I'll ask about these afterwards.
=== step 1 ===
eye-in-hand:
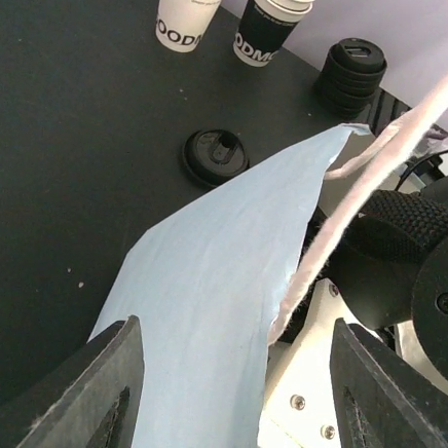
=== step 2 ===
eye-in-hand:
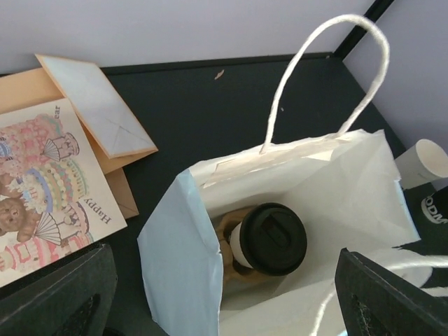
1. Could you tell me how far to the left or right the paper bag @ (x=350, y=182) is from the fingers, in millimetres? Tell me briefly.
Close to 135mm to the right.
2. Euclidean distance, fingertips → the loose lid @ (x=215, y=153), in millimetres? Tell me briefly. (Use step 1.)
Around 396mm, I'd say.
